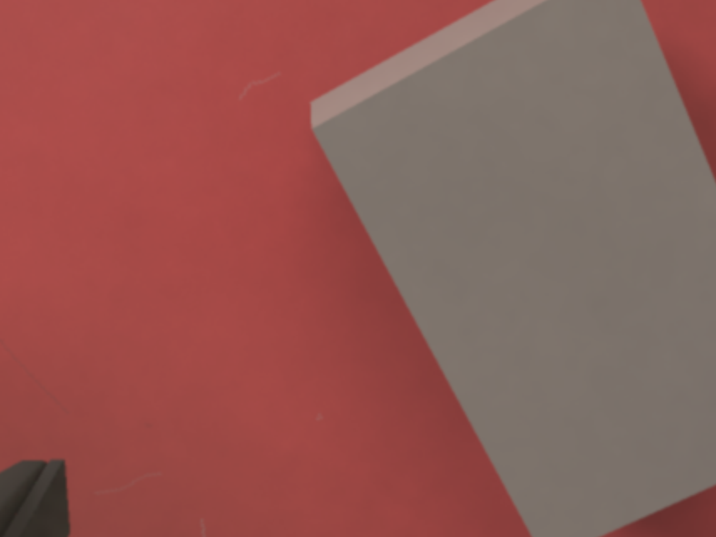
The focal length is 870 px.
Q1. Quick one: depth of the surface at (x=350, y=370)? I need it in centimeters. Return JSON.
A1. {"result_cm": 20.2}

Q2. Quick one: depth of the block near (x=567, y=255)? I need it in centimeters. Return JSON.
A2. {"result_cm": 15.0}

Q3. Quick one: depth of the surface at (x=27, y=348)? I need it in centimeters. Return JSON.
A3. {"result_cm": 19.6}

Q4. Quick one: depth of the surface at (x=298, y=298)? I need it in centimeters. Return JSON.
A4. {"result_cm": 19.7}

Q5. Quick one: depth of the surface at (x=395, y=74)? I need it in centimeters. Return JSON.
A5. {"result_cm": 15.1}

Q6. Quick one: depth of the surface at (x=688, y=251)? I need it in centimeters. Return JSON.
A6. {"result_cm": 15.1}

